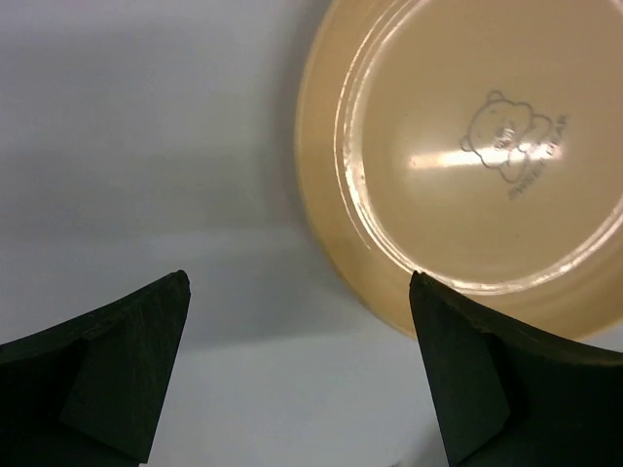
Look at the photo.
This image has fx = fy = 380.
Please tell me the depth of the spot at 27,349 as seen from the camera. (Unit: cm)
Depth: 7.5 centimeters.
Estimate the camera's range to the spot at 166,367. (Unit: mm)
128 millimeters or so.
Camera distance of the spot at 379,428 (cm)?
Maybe 21.4 centimeters.
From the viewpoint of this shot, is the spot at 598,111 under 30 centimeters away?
Yep
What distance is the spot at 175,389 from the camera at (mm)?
It's about 199 millimeters away.
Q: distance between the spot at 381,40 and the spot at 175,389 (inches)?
It's about 7.7 inches.
